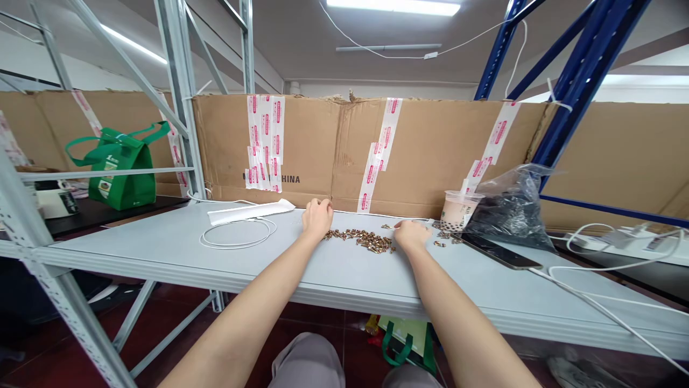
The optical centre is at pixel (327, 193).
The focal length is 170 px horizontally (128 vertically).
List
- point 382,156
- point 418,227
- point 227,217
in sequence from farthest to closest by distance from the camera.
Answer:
point 382,156 → point 227,217 → point 418,227

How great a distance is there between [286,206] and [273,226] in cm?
15.9

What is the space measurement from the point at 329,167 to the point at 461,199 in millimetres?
432

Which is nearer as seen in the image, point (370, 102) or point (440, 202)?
point (370, 102)

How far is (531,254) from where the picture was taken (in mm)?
408

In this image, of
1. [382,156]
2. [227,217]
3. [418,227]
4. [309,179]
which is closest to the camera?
[418,227]

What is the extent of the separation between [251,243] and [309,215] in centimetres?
15.3

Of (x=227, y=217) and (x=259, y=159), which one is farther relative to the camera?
(x=259, y=159)

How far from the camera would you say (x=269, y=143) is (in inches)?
22.86

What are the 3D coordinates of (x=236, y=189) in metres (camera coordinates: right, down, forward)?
(-0.362, -0.021, 0.666)

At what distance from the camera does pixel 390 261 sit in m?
0.35

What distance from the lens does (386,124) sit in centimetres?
51.6

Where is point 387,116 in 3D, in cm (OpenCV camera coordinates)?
(18.1, -31.0, 50.9)

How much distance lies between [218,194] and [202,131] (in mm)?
312

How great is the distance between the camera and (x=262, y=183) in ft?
2.10

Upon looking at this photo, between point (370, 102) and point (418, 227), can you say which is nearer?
point (418, 227)

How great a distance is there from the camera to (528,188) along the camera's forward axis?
45.3cm

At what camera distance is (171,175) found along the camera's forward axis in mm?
681

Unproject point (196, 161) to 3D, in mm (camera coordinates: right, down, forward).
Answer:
(-487, -158, 623)

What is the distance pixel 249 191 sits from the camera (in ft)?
2.17

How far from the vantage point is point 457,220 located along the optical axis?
50.1cm

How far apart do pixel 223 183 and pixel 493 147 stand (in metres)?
0.94

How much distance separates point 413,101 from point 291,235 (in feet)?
1.97
